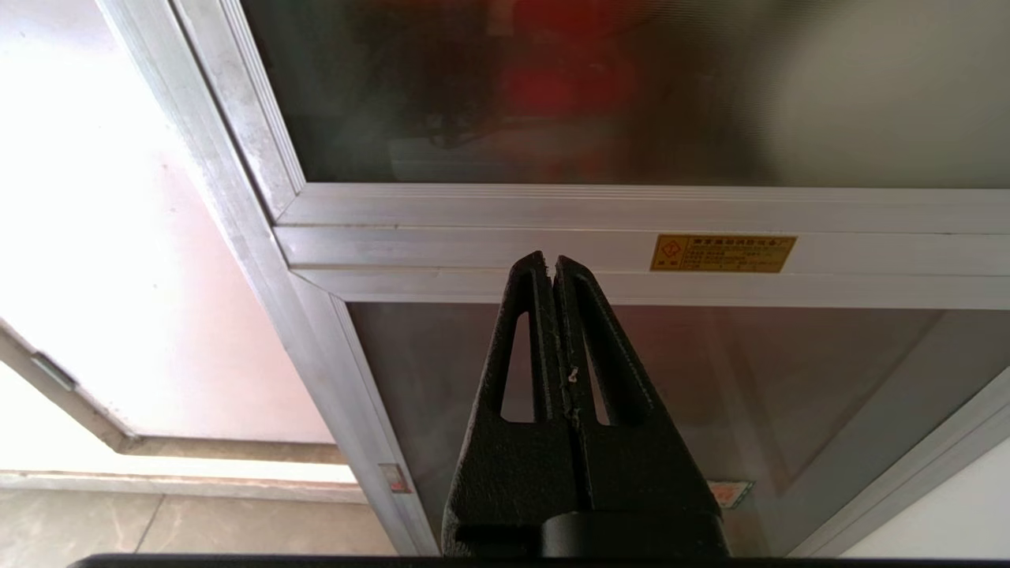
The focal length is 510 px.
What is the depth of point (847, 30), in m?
0.257
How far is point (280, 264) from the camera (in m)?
0.377
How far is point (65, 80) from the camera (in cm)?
52.0
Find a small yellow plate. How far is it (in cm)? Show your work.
Position in the image: (723, 253)
Opposite edges: (654, 252), (790, 254)
Size in pixels = sqrt((790 - 654)**2 + (254 - 252)**2) = 136 px
Actual size ~ 9.3 cm
Depth = focal length * actual size / size in pixels = 510 * 9.3 / 136 = 34.9 cm
